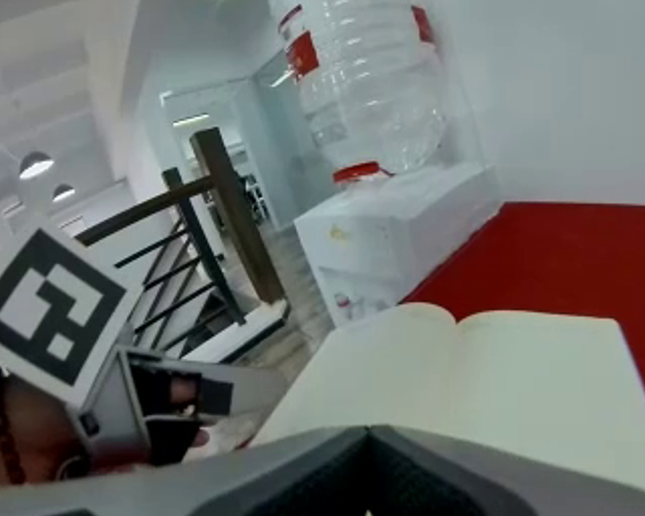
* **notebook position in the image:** (x=519, y=367)
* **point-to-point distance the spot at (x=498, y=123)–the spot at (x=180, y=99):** 4.6m.
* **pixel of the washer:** Washer not visible.
